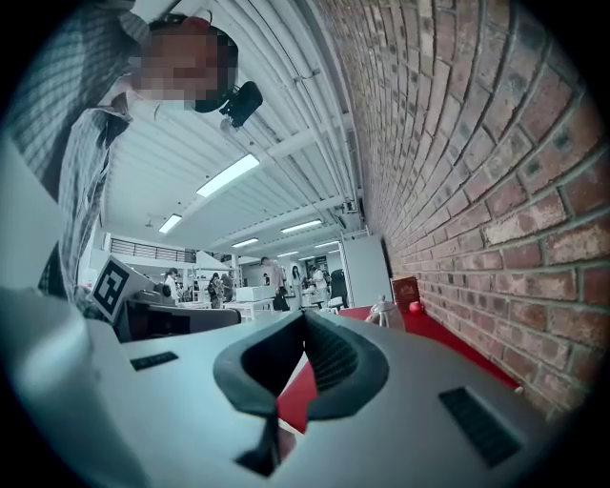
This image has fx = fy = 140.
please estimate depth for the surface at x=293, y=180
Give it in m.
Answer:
2.60 meters
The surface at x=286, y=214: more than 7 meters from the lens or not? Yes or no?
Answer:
no
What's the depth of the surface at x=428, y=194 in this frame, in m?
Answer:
0.46 meters
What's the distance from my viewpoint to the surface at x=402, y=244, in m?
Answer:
1.00 meters
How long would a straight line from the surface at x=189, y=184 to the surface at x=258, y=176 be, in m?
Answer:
1.31 meters
